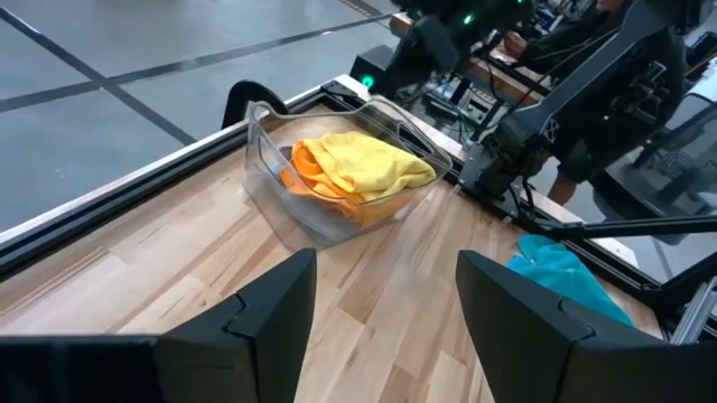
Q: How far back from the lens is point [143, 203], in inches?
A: 15.5 in or so.
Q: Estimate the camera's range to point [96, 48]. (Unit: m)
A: About 2.005 m from the camera.
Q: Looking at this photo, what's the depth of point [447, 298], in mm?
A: Looks like 474 mm.
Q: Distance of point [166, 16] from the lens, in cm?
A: Estimated at 258.3 cm.
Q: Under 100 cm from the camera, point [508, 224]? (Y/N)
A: Y
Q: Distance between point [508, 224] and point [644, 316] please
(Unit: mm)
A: Roughly 276 mm.
